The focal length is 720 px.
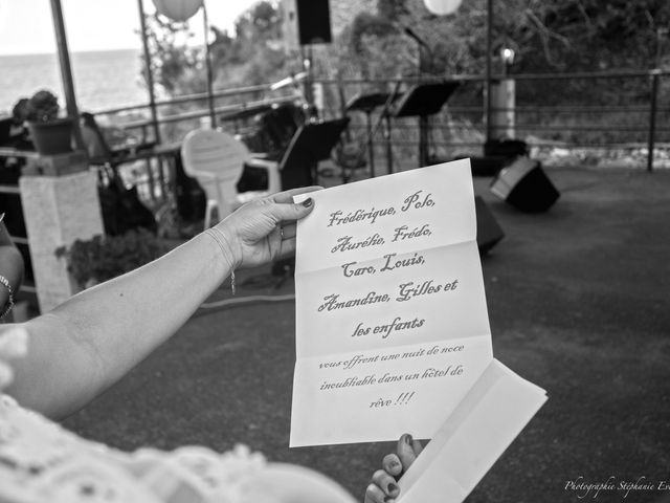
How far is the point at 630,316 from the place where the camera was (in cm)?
385

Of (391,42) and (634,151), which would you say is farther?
(391,42)

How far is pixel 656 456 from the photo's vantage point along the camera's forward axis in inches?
99.5

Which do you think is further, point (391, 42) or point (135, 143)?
point (391, 42)

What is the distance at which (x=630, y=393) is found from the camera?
299 cm

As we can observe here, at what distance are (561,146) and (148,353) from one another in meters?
8.92

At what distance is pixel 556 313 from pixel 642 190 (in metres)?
3.63

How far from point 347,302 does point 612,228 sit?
5103 millimetres

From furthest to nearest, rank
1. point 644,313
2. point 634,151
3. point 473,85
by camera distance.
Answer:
point 473,85 → point 634,151 → point 644,313

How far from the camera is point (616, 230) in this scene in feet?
18.4

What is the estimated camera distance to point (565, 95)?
15875 millimetres

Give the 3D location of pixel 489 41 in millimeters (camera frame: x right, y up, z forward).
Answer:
(1718, 2335, 8047)

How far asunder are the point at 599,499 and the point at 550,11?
1490cm

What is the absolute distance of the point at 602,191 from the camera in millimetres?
7055

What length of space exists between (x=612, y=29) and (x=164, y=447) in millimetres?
14873

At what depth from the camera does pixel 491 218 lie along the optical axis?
489 cm

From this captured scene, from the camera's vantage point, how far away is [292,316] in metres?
4.19

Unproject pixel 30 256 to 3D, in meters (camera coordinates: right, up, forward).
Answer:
(-1.96, -0.03, 4.66)

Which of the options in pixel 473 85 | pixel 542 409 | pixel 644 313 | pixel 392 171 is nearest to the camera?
pixel 542 409

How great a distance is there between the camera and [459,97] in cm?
1593

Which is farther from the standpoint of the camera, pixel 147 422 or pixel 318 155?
pixel 318 155

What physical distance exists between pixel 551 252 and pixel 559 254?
7 cm

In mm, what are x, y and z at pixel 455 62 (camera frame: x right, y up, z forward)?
(2682, 4192, 16047)
